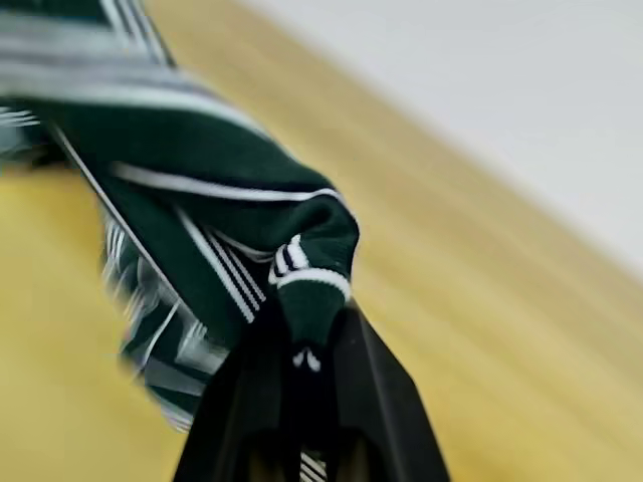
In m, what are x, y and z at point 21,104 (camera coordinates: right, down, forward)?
(-0.113, -0.058, 0.112)

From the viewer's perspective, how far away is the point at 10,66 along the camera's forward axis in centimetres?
10.5

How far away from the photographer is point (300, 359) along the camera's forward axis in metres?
0.07

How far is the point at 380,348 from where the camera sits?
2.53 inches

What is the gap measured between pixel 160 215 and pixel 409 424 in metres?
0.09

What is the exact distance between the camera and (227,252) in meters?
0.10

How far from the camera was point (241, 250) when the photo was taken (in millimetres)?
94

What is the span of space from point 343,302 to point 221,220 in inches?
1.81

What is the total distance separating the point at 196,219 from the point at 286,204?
0.098 ft

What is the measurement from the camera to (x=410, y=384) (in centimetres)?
6.2

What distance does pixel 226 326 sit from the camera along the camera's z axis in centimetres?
9.6

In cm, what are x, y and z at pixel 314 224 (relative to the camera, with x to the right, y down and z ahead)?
(-0.2, -1.0, 8.6)

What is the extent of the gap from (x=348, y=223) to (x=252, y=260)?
0.103 feet

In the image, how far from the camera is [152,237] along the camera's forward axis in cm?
9.6

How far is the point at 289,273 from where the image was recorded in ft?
0.24

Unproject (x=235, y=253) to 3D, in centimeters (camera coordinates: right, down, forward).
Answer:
(-2.7, -0.2, 9.5)
